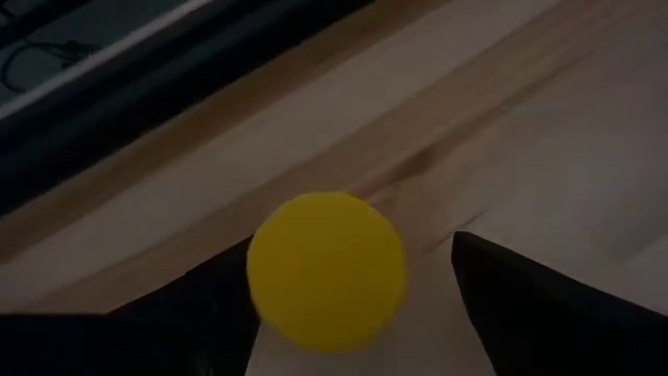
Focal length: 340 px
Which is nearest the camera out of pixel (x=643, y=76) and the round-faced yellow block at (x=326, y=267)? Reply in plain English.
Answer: Comparing how far pixel (x=643, y=76) and the round-faced yellow block at (x=326, y=267) are from the camera, the nearer is the round-faced yellow block at (x=326, y=267).
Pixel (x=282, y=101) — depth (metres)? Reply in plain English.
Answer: The distance from the camera to pixel (x=282, y=101) is 0.132 m.
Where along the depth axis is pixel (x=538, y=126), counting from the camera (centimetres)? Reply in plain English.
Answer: Pixel (x=538, y=126) lies at roughly 12.5 cm from the camera.
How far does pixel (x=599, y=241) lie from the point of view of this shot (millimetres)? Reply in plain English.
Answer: Pixel (x=599, y=241) appears at a camera distance of 118 mm.
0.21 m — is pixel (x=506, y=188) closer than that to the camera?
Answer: yes
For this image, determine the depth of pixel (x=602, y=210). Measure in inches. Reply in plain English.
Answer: The distance between the lens and pixel (x=602, y=210) is 4.7 in.
